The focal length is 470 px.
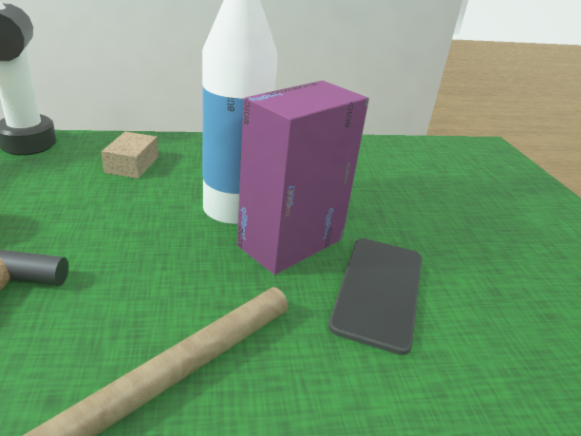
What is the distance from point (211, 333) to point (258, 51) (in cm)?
26.4

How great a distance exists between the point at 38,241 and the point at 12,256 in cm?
6.5

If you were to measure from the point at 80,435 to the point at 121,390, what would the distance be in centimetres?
3.6

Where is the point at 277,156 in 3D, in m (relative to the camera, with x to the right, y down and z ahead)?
(-0.011, -0.054, 0.412)

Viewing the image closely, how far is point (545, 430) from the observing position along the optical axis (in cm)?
36.1

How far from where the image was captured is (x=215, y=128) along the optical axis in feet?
1.595

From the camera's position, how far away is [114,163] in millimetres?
602

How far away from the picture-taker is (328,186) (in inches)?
18.50

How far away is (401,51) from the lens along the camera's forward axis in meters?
1.022

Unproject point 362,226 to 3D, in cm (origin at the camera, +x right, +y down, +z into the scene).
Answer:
(8.5, 1.0, 56.6)

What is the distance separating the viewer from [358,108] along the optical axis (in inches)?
17.49

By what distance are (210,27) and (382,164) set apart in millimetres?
472

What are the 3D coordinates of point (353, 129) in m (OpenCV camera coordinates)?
(0.060, -0.085, 0.455)

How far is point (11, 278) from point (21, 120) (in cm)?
29.4

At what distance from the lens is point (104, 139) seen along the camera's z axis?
0.698m

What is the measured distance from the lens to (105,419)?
0.309m

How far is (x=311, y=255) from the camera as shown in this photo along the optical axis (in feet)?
1.665

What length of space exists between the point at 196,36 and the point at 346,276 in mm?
669
